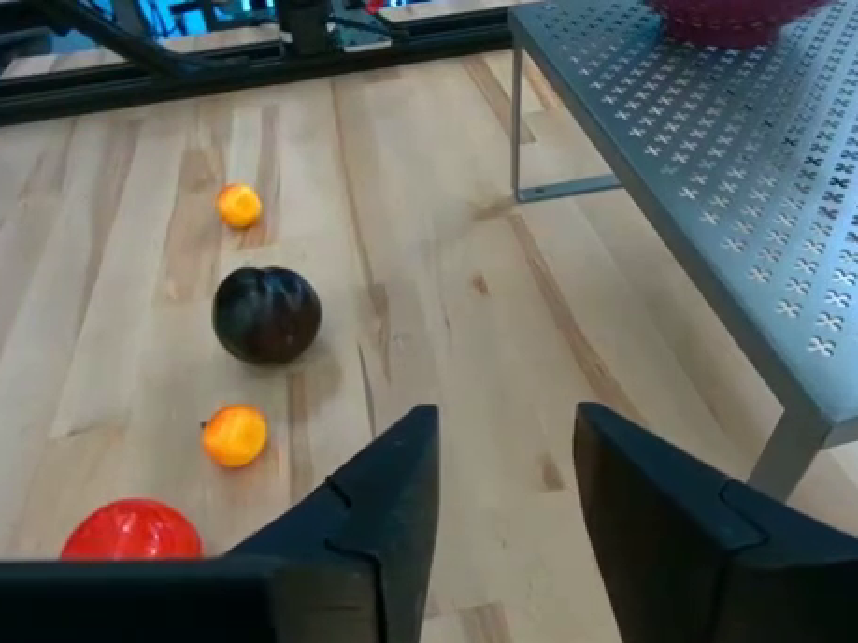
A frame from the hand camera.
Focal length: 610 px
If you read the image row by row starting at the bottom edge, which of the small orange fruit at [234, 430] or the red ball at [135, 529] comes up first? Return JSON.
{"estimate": "the red ball"}
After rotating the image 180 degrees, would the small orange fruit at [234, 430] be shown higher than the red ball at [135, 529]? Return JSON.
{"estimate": "no"}
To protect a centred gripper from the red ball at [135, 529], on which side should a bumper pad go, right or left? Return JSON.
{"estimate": "left"}
